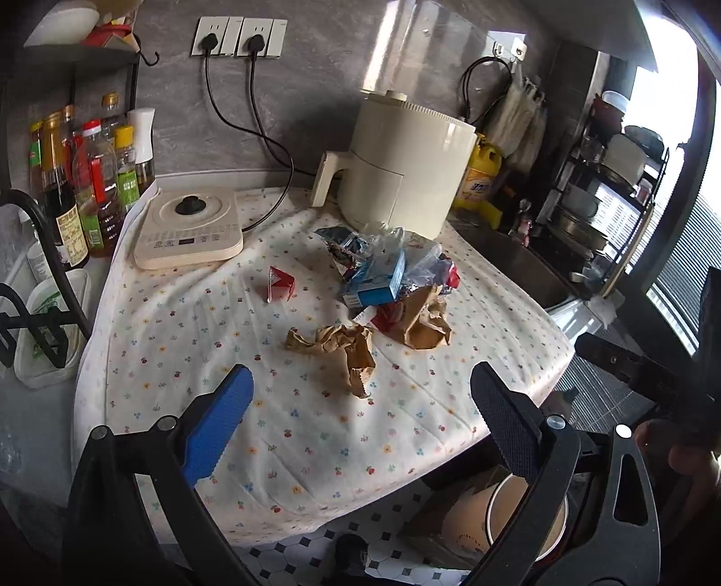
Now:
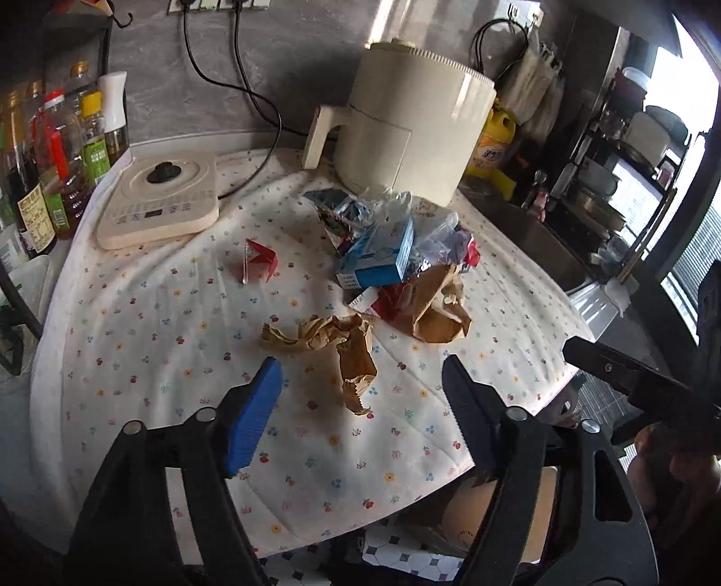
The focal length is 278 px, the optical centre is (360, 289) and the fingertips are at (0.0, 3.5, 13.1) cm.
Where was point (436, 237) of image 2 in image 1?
[423, 265]
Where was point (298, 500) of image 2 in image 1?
[315, 466]
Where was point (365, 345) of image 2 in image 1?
[366, 346]
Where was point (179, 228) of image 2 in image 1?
[210, 255]
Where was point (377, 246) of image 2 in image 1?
[375, 273]
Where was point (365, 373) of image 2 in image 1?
[367, 366]
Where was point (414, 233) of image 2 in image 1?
[406, 262]
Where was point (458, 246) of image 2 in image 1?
[442, 272]
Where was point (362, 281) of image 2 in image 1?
[364, 301]
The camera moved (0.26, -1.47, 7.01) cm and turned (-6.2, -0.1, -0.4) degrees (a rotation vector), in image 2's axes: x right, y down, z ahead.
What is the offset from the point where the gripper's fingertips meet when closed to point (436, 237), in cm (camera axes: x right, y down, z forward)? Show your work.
Same point in image 1: (423, 265)
Lens distortion: too large to triangulate
Depth ≈ 30.5 cm
Right of the camera ≈ 8.7 cm
Down from the camera ≈ -5.9 cm
From the fingertips = (right, down, depth) - fingertips = (8.7, -5.9, 30.5) - (0.0, 3.5, 13.1) = (8.7, -9.4, 17.4) cm
Would closing now pinch that exact spot? no
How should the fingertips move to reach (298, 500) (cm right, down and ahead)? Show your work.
Same point in image 1: (315, 466)
Lens distortion: too large to triangulate
Depth ≈ 14.3 cm
Right of the camera ≈ -4.1 cm
Down from the camera ≈ 14.2 cm
From the fingertips = (right, down, depth) - fingertips = (-4.1, 14.2, 14.3) - (0.0, 3.5, 13.1) = (-4.1, 10.7, 1.2) cm
Would closing now pinch that exact spot? no
